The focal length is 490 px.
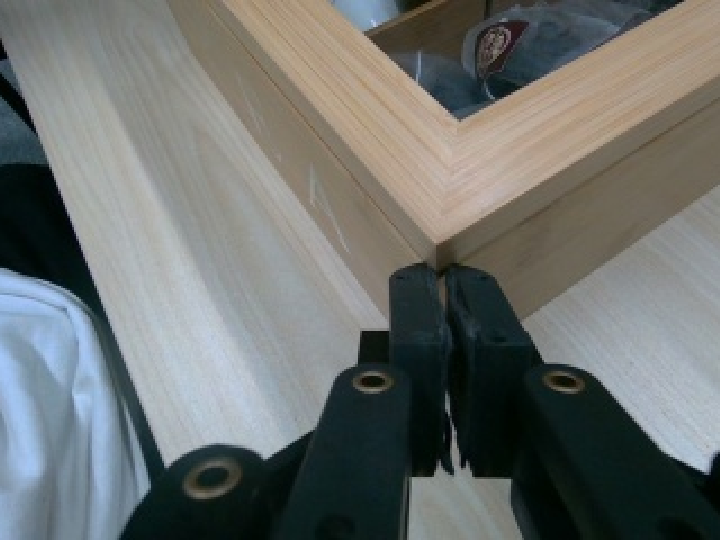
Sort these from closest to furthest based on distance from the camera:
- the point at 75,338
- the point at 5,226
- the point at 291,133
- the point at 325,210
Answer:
the point at 291,133 → the point at 325,210 → the point at 75,338 → the point at 5,226

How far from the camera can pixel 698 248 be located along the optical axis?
0.590 ft

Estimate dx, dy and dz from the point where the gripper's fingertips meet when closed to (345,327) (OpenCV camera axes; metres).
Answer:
(-0.022, 0.015, 0.071)

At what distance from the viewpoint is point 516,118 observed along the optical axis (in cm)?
10.6

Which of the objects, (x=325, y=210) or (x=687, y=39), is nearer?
(x=687, y=39)

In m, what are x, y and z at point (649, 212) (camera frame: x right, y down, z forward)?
(0.100, -0.020, 0.162)

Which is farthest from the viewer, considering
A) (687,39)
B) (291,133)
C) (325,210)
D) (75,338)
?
(75,338)

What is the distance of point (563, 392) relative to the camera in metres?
0.064

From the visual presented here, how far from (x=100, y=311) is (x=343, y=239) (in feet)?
0.409

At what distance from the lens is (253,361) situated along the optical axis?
18.0 centimetres

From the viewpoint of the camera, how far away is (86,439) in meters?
0.180

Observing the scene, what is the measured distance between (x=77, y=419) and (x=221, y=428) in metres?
0.056

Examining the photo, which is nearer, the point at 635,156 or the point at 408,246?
the point at 408,246

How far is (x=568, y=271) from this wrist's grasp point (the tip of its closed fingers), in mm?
73

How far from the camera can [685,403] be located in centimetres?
15.3

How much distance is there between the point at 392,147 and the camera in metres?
0.107

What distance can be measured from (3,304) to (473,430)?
21.1 cm

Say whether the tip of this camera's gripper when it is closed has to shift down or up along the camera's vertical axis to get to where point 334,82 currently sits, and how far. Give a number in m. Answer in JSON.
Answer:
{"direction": "up", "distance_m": 0.052}

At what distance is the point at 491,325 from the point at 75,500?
0.542ft

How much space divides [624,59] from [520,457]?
0.317 ft

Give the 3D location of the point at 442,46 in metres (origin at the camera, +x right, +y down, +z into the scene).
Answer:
(0.028, -0.075, 0.161)

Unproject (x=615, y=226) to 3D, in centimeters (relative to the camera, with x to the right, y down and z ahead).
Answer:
(8.2, -1.4, 15.1)

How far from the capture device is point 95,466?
0.175m

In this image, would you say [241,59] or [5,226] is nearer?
[241,59]

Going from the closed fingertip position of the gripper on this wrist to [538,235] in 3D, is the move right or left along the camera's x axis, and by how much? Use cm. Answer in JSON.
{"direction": "right", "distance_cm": 2.3}

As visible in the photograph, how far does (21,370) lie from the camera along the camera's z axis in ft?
0.612

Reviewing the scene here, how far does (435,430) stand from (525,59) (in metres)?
0.109
